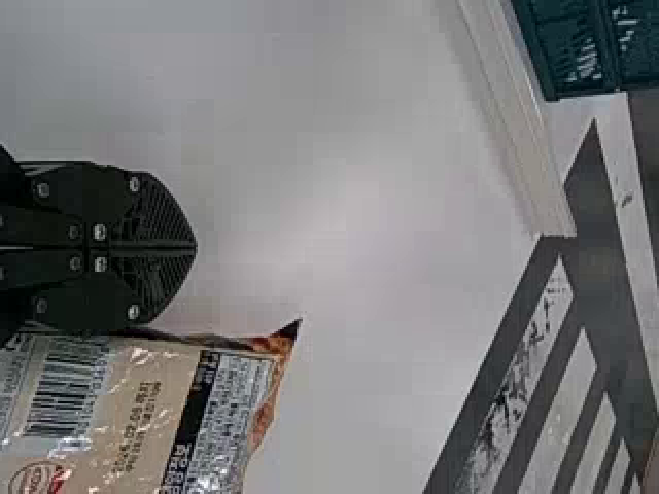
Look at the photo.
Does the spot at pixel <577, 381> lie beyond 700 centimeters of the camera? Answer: No
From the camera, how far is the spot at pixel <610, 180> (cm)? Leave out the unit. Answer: 297.1
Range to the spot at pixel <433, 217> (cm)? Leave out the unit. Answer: 37.6
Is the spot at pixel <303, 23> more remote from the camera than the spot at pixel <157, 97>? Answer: Yes
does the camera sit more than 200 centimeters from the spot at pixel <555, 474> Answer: Yes
